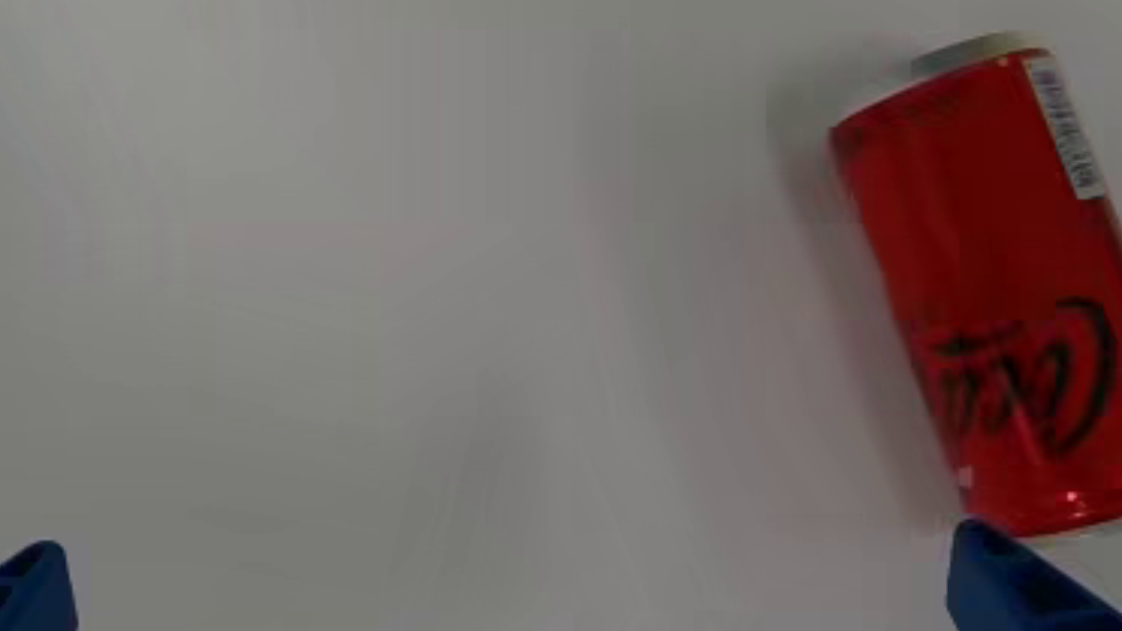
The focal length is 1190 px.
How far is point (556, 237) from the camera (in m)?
0.286
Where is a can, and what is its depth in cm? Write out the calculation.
Pixel: (1014, 294)
Edge pixels: (930, 56), (1104, 523)
Size in pixels = √((1104 − 930)² + (523 − 56)²) = 498 px
Real size ≈ 10.3 cm
Distance from the camera = focal length × real size ÷ size in pixels = 1190 × 10.3 ÷ 498 = 24.6 cm
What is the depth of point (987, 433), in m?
0.250
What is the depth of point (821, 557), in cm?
27.7
